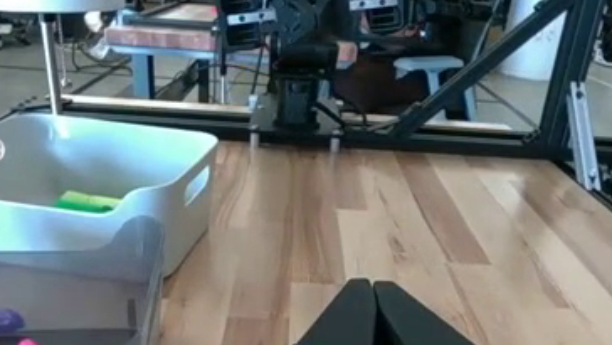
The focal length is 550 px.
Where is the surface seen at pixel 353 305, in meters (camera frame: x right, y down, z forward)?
(0.008, 0.022, 0.090)

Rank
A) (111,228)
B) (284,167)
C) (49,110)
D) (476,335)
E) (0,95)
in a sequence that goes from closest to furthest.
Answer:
(476,335) < (111,228) < (284,167) < (49,110) < (0,95)

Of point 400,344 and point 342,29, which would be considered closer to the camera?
point 400,344

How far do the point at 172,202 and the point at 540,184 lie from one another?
0.48 m

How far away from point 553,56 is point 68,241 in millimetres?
667

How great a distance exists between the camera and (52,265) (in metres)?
0.34

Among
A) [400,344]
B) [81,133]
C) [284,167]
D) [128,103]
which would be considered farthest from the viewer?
[128,103]

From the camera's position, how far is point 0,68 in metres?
4.46

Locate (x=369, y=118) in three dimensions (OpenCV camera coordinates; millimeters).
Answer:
(92, -77, 796)

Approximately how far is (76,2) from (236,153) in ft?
0.83

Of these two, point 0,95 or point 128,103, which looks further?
point 0,95

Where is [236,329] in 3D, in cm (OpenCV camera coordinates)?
(-4.7, 10.7, 36.6)

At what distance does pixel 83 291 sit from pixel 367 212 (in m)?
0.30

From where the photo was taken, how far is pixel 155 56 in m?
1.80

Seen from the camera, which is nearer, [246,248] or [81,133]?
[246,248]

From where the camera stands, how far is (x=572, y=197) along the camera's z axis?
63.3 centimetres

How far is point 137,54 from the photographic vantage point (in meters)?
1.73

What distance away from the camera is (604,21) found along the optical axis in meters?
0.75

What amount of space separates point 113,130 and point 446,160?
42.5 centimetres

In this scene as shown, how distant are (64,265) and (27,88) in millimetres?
4135

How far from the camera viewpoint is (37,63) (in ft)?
15.54

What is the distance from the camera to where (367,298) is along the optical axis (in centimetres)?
9.4

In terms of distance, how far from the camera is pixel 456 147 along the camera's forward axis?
0.76 metres
